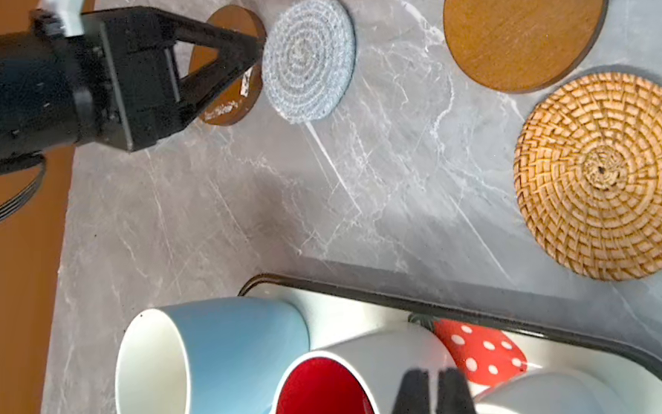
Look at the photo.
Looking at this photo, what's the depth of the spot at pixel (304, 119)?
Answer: The depth is 42.2 cm.
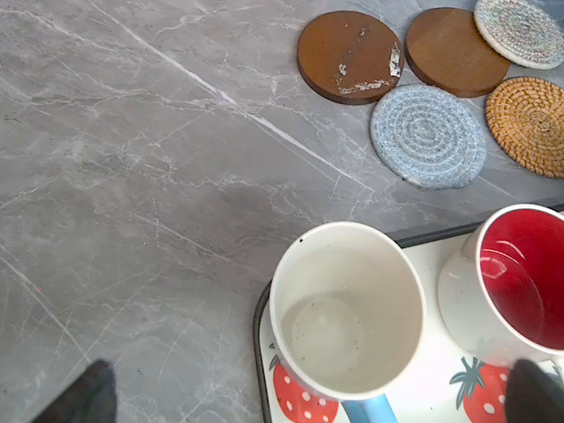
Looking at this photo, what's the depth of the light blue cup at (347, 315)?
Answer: The depth is 33.4 cm.
